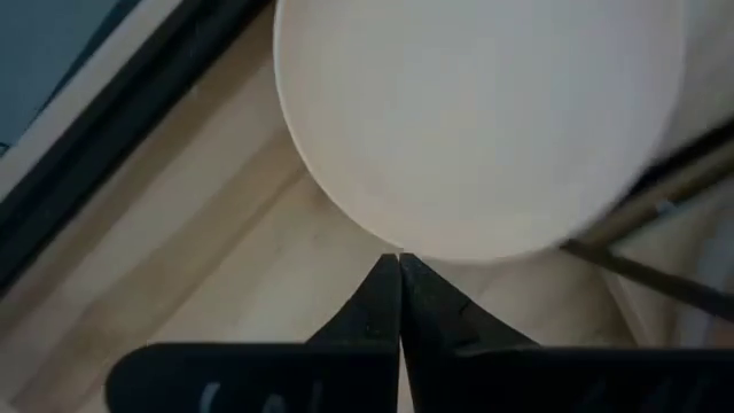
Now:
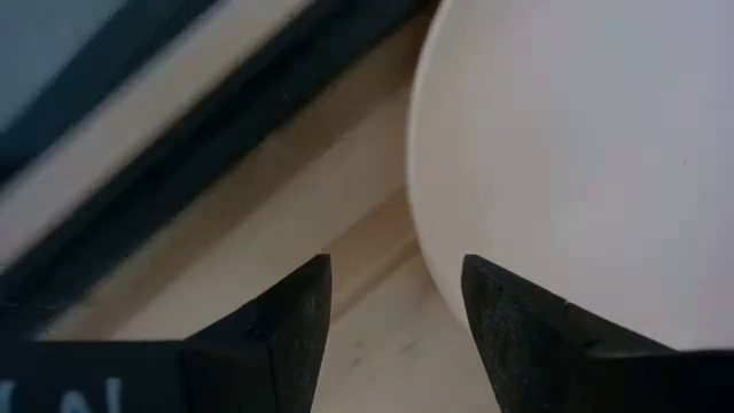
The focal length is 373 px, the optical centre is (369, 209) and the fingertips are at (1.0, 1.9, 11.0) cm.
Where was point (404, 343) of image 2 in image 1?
[312, 235]
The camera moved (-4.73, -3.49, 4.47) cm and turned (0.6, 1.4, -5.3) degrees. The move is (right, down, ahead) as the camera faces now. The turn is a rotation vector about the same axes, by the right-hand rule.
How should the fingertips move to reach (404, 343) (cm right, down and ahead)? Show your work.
In image 1: (312, 235)
Lens distortion: small
Without the rotation = (312, 235) rotated by (-0.6, -1.4, 5.3) degrees = (300, 233)
Parallax in y = 233 - 343 = -110 px
Pixels from centre = 233 - 209 = 24 px
Depth = (focal length * move down - pixels from centre * move ahead) / parallax = (373 * (-3.49) - 24 * 4.47) / (-110) = (-1301.77 - 107.28) / (-110) = -1409.05 / (-110) = 12.8 cm
Right of the camera = (x - centre x) * depth / focal length = (404 - 369) * 12.8 / 373 = 1.2 cm
Down from the camera = (y - centre y) * depth / focal length = (343 - 209) * 12.8 / 373 = 4.6 cm
Offset = (right, down, depth) - fingertips = (1.2, 4.6, 12.8) - (1.0, 1.9, 11.0) = (0.2, 2.7, 1.8) cm
Is that point where the fingertips would close? no
